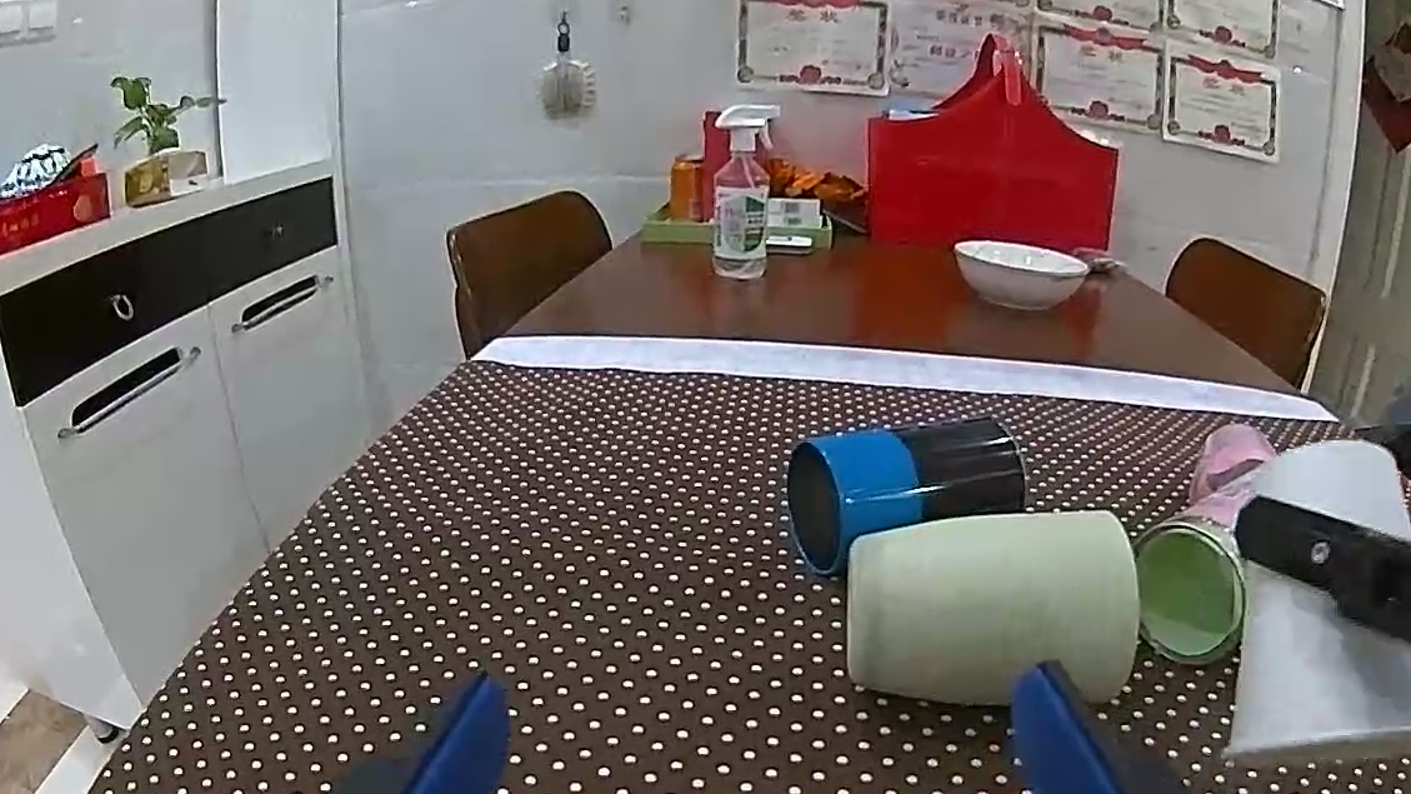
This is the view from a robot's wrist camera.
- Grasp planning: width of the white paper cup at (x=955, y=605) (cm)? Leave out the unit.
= 7.2
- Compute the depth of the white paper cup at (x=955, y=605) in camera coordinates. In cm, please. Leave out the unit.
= 26.5
